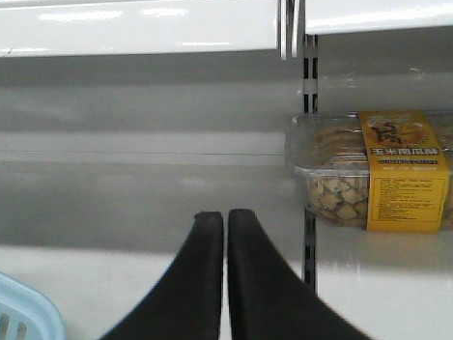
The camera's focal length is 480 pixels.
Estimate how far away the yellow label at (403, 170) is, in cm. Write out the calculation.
Real span: about 7.4 cm
Edge pixels: (369, 173), (449, 168)
Span in pixels = sqrt((449 - 369)^2 + (173 - 168)^2) = 80 px
Distance from the camera = focal length * real span / span in pixels = 480 * 7.4 / 80 = 44.4 cm
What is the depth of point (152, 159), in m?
0.71
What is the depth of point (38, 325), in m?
0.37
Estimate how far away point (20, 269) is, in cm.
52.8
